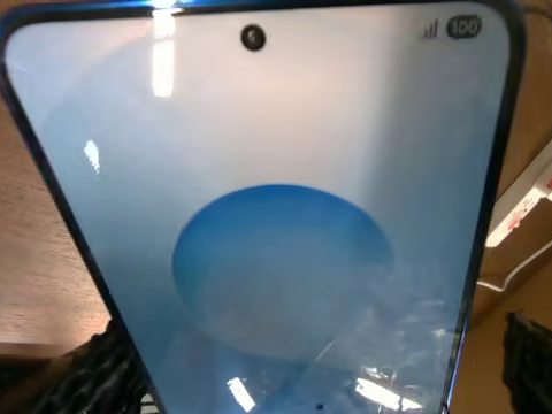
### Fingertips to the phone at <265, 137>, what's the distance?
58 mm.

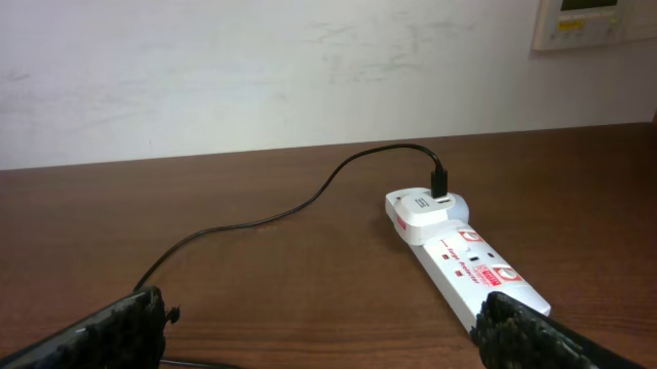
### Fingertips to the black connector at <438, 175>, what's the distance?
260 mm.

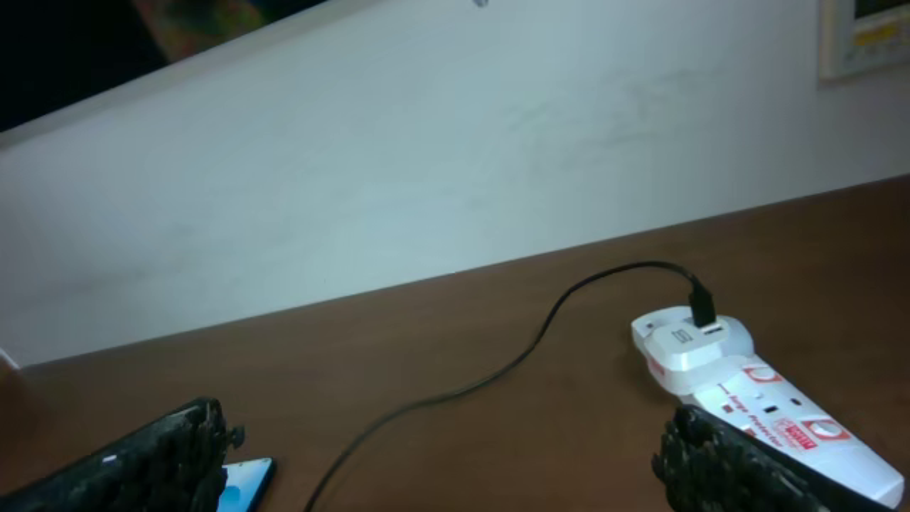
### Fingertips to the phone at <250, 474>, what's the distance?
410 mm.

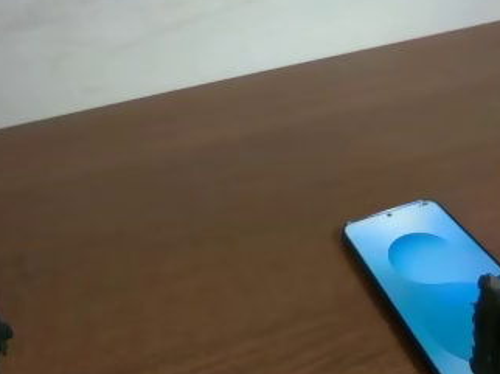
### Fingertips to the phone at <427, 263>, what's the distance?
259 mm.

